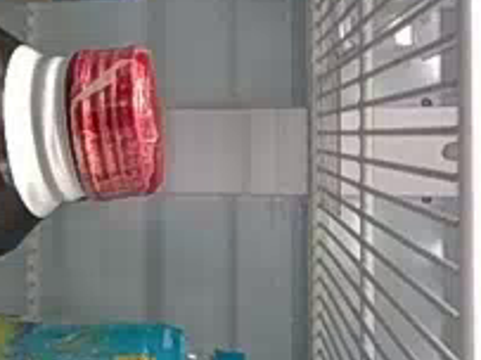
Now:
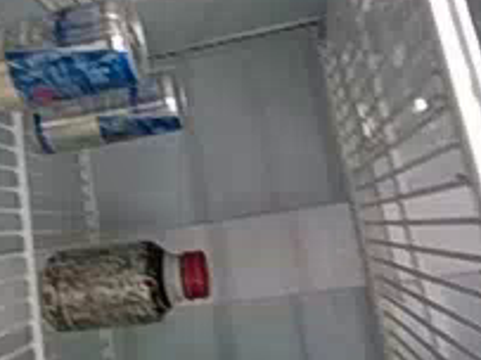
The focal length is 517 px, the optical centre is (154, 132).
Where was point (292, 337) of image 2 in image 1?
[223, 234]
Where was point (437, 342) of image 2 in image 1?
[365, 257]
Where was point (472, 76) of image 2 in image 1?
out of view
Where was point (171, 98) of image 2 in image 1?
out of view
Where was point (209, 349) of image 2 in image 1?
[138, 235]
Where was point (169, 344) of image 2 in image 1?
[98, 225]
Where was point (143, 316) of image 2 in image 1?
hidden
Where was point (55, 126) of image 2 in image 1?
out of view
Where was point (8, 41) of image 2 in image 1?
out of view
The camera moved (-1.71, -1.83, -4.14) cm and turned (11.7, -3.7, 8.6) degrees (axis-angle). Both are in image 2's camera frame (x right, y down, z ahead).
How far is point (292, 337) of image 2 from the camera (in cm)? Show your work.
Match in image 1: (223, 234)
Lens distortion: small
Corrected for the turn = (223, 234) rotated by (-11.7, 3.7, -8.6) degrees = (287, 336)
Parallax in x = 287 - 292 = -5 px, too small to triangulate
Estimated depth: about 52.6 cm
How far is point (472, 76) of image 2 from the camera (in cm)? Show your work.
Match in image 1: out of view, so can't triangulate
Estimated depth: about 20.3 cm
